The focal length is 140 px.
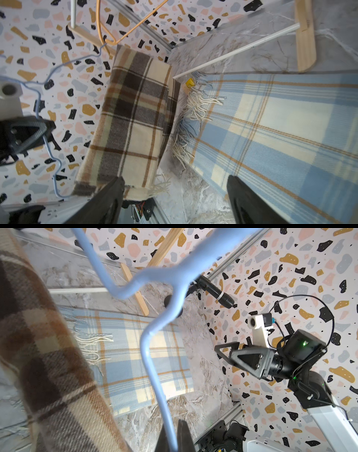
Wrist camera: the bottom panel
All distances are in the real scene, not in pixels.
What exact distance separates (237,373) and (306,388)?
50.8cm

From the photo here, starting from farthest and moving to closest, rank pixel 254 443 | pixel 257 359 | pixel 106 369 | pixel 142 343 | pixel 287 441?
pixel 287 441
pixel 254 443
pixel 106 369
pixel 257 359
pixel 142 343

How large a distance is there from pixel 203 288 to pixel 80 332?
45.5 centimetres

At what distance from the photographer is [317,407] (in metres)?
0.332

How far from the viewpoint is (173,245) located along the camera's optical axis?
63.4 centimetres

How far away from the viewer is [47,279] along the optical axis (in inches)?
15.72

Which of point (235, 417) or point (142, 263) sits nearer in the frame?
point (142, 263)

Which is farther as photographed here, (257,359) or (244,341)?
(244,341)

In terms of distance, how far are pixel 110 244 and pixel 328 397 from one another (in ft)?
2.549

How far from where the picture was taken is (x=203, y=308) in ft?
3.156

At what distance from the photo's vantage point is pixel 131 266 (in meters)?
0.646

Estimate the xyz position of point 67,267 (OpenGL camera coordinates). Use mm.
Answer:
(-349, 210, -446)

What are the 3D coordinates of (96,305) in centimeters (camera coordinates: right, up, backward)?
(-26.8, 10.5, -46.4)

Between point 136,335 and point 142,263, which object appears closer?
point 136,335

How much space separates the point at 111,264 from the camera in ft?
1.845

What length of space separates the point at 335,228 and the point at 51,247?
987mm

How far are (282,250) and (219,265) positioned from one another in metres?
0.293

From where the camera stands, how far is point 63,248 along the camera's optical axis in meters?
0.463

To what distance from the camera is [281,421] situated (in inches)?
27.26

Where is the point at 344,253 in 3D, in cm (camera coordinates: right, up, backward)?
(60.7, 29.6, -55.1)

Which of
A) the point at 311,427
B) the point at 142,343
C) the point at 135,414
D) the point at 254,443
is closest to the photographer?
the point at 142,343

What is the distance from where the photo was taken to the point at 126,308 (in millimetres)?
536

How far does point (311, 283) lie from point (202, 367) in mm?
568
